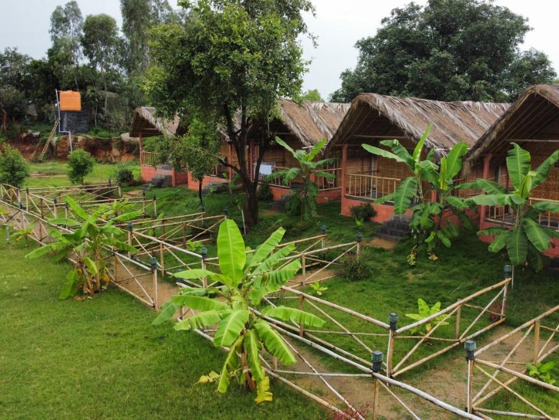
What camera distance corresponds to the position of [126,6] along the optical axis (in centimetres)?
3462

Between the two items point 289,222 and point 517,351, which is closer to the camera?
point 517,351

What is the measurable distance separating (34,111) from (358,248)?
39708mm

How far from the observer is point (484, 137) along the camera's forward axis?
10.7 m

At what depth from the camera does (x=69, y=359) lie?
7234 millimetres

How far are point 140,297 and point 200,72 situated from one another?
19.8 ft

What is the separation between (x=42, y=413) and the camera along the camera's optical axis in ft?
19.3

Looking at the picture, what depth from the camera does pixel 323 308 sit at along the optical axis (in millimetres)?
8915

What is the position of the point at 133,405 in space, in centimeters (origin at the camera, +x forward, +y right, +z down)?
(599, -189, 253)

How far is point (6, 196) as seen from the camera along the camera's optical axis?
2119 cm

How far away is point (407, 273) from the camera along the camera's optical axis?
1056 centimetres

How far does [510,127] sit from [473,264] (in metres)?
3.34

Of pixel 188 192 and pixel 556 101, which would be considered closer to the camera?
pixel 556 101

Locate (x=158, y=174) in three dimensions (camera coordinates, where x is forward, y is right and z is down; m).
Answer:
(24.37, -6.38, -1.88)

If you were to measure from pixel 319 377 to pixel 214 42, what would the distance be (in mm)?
8971

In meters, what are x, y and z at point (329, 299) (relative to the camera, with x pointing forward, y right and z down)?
(9.37, 1.04, 1.83)

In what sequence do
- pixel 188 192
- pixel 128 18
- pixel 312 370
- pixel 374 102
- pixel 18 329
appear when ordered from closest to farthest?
pixel 312 370
pixel 18 329
pixel 374 102
pixel 188 192
pixel 128 18

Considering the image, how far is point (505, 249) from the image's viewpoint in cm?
1040

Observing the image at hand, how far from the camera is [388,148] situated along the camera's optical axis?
1597cm

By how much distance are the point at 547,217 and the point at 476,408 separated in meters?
7.78

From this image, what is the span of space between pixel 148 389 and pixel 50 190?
658 inches

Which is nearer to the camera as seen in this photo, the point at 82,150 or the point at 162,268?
the point at 162,268

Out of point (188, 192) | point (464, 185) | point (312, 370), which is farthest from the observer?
point (188, 192)
